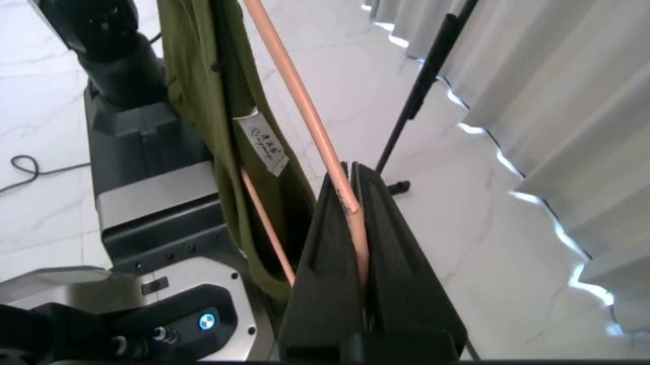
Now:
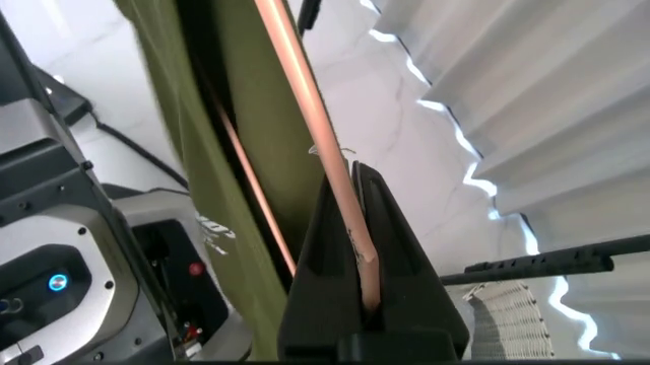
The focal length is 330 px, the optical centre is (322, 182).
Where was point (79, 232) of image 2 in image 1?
[232, 276]
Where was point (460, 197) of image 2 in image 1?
[566, 301]
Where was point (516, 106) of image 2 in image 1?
[632, 204]
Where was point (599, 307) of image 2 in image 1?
out of view
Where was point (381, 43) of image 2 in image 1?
[469, 134]
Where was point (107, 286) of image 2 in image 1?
[249, 331]
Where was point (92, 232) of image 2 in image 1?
[242, 278]
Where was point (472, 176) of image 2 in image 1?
[580, 279]
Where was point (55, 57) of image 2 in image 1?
hidden
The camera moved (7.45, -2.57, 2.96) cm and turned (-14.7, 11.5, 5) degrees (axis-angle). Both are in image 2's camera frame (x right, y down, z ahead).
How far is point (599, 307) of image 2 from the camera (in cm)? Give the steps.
In image 1: out of view, so can't triangulate
Depth ~ 124.0 cm
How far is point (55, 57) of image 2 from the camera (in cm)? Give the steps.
In image 1: hidden, so can't triangulate
Depth ~ 108.1 cm
